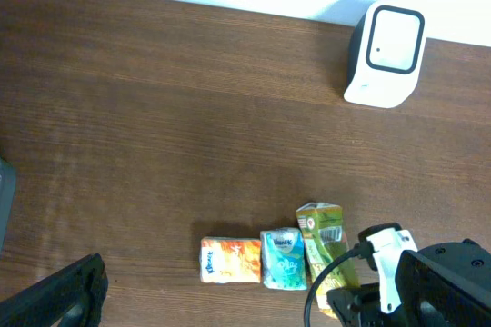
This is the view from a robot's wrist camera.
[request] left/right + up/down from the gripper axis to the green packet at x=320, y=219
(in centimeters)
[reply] 8.1 cm to the right, 14.8 cm down
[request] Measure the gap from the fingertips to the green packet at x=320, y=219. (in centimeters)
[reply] Around 28.2 cm
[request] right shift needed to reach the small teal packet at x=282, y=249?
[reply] Yep
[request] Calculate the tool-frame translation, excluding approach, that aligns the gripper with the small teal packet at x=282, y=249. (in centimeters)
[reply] 3.5 cm to the right, 18.6 cm down
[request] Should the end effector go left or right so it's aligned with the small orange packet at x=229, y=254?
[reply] Left
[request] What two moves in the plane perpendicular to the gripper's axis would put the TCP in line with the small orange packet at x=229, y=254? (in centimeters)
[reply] 3.0 cm to the left, 18.8 cm down
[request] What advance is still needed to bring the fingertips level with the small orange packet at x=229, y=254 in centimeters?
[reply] Around 20.7 cm
